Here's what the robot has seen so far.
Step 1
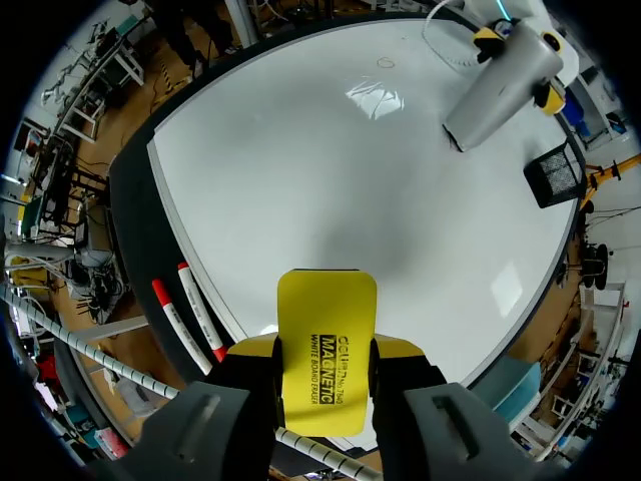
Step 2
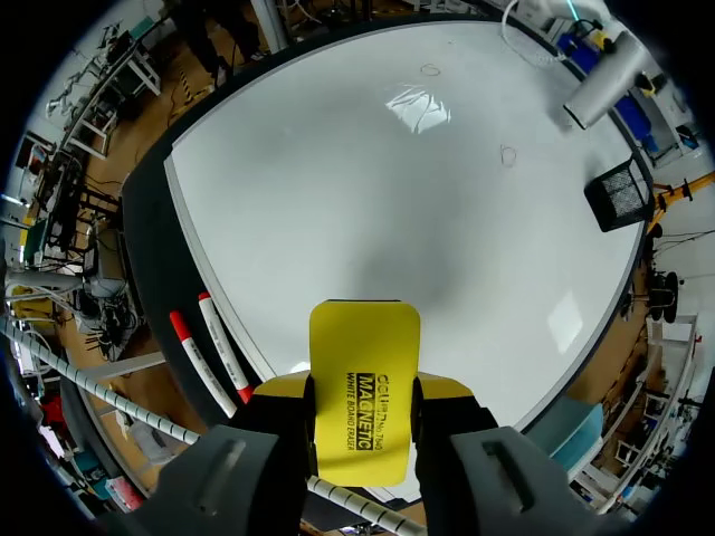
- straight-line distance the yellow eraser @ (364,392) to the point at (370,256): 13.3 cm.
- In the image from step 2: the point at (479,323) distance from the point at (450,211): 10.9 cm.
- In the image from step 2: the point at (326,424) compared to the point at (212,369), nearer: The point at (326,424).
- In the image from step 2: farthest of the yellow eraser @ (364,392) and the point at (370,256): The point at (370,256).
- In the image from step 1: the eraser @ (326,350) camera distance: 9.0 cm.
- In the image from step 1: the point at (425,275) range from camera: 20.0 cm.
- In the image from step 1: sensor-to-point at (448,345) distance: 19.2 cm.
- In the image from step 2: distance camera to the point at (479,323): 19.9 cm.
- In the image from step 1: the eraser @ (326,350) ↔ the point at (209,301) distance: 17.1 cm.
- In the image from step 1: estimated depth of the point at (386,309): 19.8 cm.
